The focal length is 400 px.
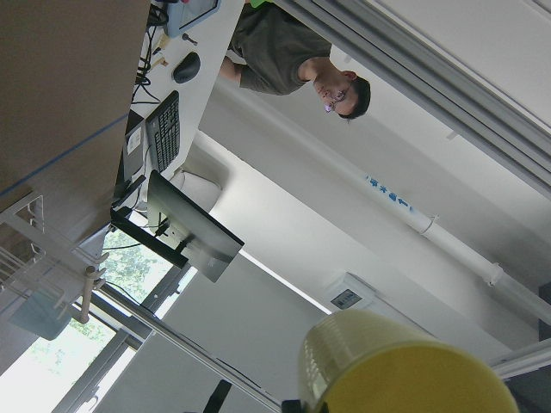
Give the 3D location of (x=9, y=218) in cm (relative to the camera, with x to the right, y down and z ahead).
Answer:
(-42.3, 1.6, 63.3)

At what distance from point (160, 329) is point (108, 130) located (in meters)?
0.790

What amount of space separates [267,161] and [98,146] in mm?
1764

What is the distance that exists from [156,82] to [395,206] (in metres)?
1.883

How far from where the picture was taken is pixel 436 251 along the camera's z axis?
265.8cm

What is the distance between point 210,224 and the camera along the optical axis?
107.2cm

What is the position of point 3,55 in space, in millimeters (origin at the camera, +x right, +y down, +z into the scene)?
(-306, -173, 447)

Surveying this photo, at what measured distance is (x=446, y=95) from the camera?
1.674ft

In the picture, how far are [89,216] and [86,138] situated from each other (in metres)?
0.298

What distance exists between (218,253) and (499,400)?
1.044 metres

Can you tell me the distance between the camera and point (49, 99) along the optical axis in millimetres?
566

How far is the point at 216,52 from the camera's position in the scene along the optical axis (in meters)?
1.338

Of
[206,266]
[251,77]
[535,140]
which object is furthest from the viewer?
[251,77]

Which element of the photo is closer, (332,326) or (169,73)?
(332,326)

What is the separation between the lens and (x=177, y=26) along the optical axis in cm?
92.1

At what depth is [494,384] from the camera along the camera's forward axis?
0.191m

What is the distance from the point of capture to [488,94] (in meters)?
0.497

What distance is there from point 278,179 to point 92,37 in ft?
6.356

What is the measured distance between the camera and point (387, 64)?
518 mm

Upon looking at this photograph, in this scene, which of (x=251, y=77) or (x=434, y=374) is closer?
(x=434, y=374)

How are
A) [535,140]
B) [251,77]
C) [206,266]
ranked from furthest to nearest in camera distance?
[251,77] > [206,266] > [535,140]

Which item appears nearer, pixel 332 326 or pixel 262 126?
pixel 332 326

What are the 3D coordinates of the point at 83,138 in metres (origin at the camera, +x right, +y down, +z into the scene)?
(-0.345, -0.125, 0.718)
